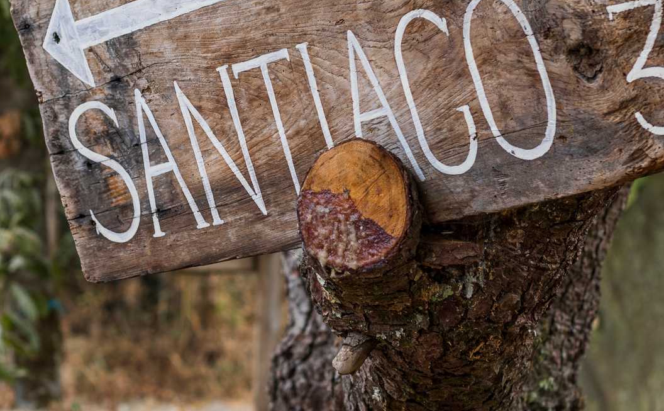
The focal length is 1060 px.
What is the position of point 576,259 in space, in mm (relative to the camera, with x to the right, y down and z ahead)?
(407, 89, 1820)

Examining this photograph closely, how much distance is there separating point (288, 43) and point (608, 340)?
3.54 m

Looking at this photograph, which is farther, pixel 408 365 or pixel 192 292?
pixel 192 292

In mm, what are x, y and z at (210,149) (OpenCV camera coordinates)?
(-183, -84, 1593)

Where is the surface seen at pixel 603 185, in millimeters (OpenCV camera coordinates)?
(345, -26, 1386)

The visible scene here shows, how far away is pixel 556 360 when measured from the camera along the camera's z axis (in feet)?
7.43

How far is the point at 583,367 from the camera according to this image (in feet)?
15.8

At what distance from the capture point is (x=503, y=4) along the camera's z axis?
141 cm

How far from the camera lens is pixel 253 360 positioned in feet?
16.7

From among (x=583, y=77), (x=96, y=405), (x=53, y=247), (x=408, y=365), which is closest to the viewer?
(x=583, y=77)

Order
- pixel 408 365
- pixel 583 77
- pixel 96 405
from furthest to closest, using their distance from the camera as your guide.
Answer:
1. pixel 96 405
2. pixel 408 365
3. pixel 583 77

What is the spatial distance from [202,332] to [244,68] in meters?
5.44

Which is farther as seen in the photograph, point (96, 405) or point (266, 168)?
point (96, 405)

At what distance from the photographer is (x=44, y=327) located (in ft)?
13.3

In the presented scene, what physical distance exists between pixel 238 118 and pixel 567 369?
1073 mm

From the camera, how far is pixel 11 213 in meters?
3.84

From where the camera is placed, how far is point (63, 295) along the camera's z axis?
583 centimetres

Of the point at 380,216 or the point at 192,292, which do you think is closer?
the point at 380,216

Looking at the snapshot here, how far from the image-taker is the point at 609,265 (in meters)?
4.71

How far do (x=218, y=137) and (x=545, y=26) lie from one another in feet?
1.66

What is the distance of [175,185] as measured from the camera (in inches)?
63.9

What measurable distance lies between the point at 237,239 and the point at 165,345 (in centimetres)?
528

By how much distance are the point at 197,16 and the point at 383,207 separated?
0.43 m
